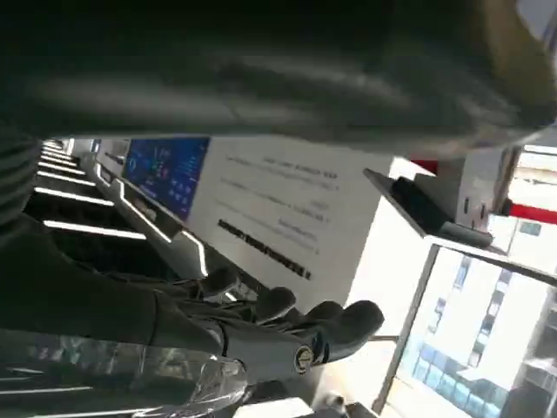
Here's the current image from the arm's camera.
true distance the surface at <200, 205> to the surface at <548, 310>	3.38 metres
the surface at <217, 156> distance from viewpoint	4.21 metres
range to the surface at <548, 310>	2.60 metres
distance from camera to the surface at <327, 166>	3.14 metres
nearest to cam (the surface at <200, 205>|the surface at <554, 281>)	the surface at <554, 281>
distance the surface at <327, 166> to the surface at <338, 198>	0.29 metres
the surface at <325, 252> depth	3.04 metres
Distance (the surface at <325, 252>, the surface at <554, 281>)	1.62 metres
